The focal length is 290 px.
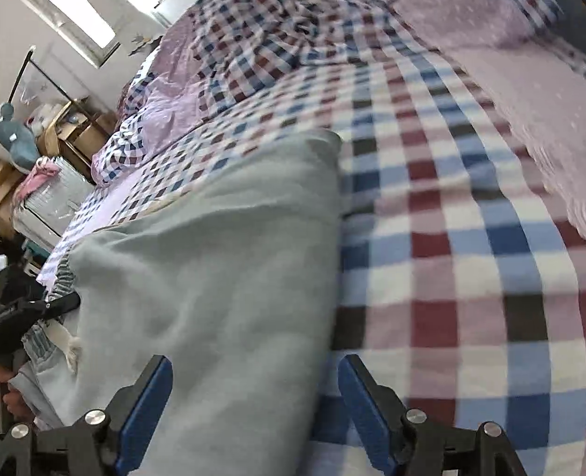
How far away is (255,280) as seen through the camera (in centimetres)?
17.4

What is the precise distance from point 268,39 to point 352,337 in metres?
0.721

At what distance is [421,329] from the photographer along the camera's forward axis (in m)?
0.130

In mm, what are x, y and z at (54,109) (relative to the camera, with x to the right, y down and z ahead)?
(-1452, -919, 1221)

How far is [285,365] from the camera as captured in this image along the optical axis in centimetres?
13.5

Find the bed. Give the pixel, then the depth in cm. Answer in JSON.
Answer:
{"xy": [471, 263], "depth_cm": 13.8}

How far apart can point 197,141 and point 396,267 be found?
20.96 inches

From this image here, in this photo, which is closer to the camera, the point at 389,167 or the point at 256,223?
the point at 256,223

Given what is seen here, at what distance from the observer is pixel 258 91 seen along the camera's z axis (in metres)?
0.590

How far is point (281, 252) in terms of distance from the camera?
0.180 m

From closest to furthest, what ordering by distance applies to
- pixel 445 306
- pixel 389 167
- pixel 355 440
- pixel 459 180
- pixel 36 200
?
pixel 355 440
pixel 445 306
pixel 459 180
pixel 389 167
pixel 36 200

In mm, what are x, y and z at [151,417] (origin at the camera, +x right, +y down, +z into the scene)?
(-45, 57, 71)

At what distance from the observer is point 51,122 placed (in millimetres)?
1116

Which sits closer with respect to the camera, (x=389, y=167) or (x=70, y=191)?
(x=389, y=167)

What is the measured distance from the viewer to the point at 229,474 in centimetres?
10.0

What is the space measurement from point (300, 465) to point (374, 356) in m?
0.068

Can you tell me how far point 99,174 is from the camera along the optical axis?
31.42 inches

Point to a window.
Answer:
[71,12]

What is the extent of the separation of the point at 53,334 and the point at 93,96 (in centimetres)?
177.4
